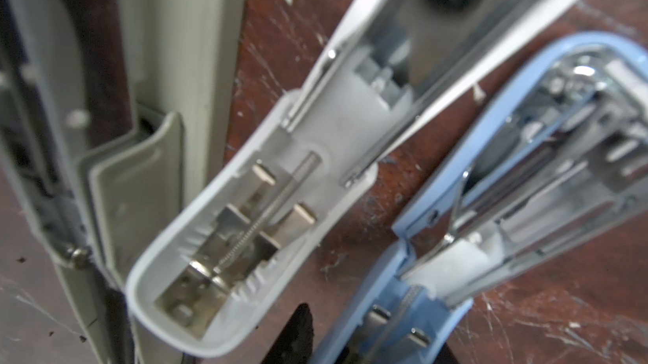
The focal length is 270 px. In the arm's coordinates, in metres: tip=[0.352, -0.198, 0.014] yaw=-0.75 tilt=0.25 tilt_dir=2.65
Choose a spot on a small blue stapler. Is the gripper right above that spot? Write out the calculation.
Small blue stapler: at (413, 339)
Going straight down, the gripper lands at: (362, 303)
Offset right in the picture ≈ 0.018 m
Offset up in the picture ≈ 0.023 m, after correcting for the viewing angle (in raw pixels, the point is below the landing spot)
Picture right, in the arm's axes = (cos(yaw), sin(yaw)) = (cos(-0.75), sin(-0.75)) = (0.732, -0.682)
Picture up, in the arm's axes = (-sin(yaw), cos(yaw)) = (0.682, 0.732)
Move = offset right × picture right + offset up × picture up = 0.018 × (0.732, -0.682) + 0.023 × (0.682, 0.732) = (0.029, 0.005) m
Target = tip + move = (0.352, -0.198) + (0.029, 0.005) = (0.381, -0.193) m
Distance to move = √(0.029² + 0.005²) = 0.029 m
Lined up (within 0.02 m)? 0.029 ≥ 0.02, so no
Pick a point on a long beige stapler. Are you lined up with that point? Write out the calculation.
Long beige stapler: at (180, 54)
Going straight down, the gripper lands at: (362, 303)
Offset right in the picture ≈ -0.036 m
Offset up in the picture ≈ 0.083 m
Picture right, in the arm's axes = (cos(yaw), sin(yaw)) = (cos(-0.75), sin(-0.75)) = (0.732, -0.682)
Picture up, in the arm's axes = (-sin(yaw), cos(yaw)) = (0.682, 0.732)
Move = offset right × picture right + offset up × picture up = -0.036 × (0.732, -0.682) + 0.083 × (0.682, 0.732) = (0.030, 0.085) m
Target = tip + move = (0.352, -0.198) + (0.030, 0.085) = (0.382, -0.113) m
Distance to move = √(0.030² + 0.085²) = 0.090 m
Lined up (within 0.02 m)? 0.090 ≥ 0.02, so no
